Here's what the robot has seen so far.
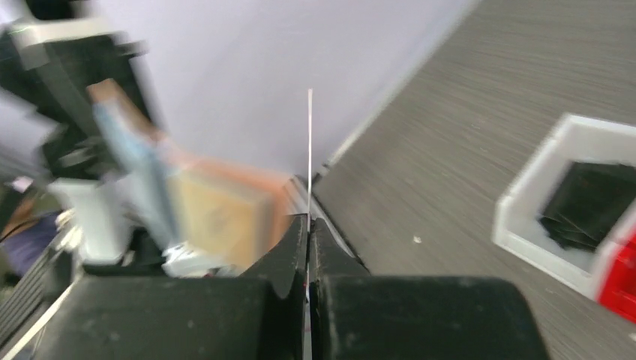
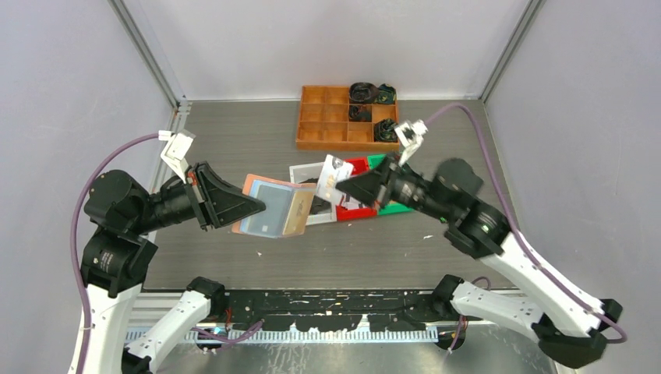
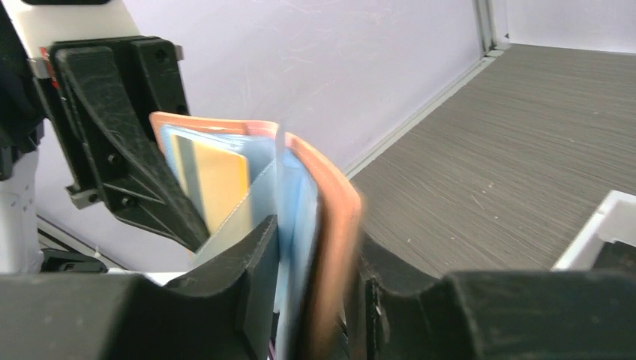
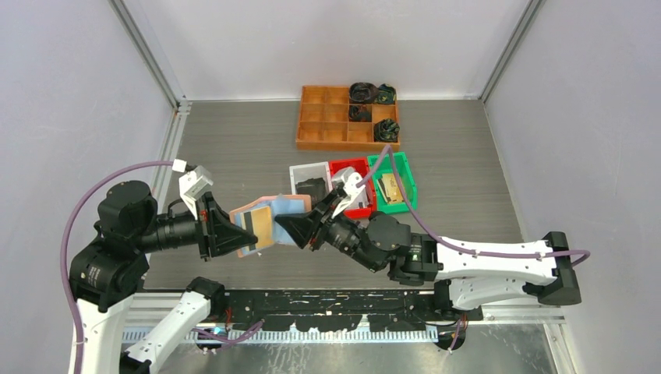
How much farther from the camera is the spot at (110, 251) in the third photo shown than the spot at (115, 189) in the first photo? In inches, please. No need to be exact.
9 inches

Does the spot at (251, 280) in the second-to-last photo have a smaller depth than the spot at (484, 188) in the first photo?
yes

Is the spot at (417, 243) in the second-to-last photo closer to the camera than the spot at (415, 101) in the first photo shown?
yes

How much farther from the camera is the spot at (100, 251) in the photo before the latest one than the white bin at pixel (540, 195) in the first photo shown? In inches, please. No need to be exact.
9 inches

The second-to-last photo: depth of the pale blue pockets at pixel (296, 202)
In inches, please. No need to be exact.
about 5 inches

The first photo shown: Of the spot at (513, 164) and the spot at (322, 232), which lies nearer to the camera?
the spot at (322, 232)

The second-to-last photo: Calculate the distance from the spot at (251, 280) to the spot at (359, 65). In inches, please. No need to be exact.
about 27 inches

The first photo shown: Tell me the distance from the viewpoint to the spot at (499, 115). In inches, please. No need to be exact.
about 21 inches

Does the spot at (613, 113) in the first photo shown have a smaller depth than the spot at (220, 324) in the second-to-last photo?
no

